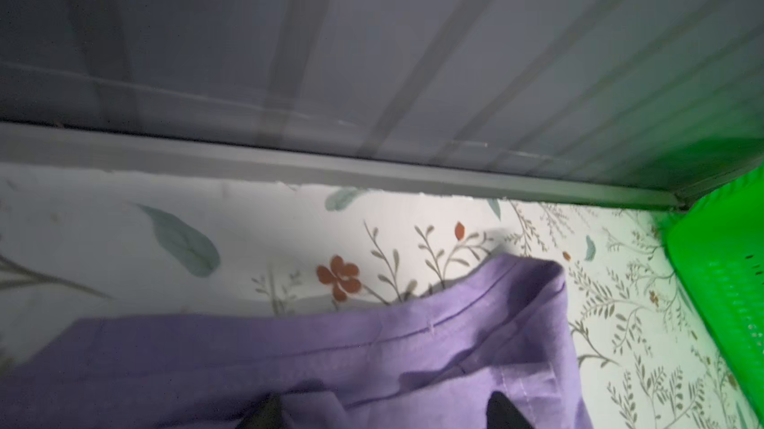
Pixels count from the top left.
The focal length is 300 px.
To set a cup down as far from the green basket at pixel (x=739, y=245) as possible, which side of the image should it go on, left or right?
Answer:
left
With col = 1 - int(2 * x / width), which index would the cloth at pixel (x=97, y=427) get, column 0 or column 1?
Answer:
column 1
